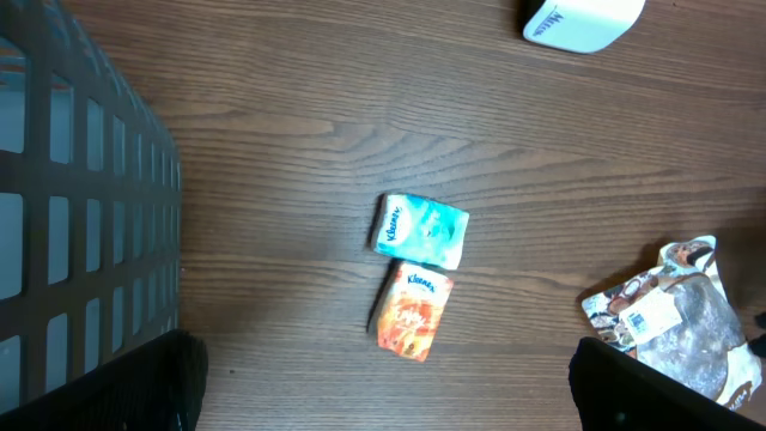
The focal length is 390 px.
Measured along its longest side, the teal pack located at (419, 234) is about 7.4 cm.
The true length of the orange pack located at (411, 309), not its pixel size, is 7.5 cm.
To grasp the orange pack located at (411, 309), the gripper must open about 5.3 cm.
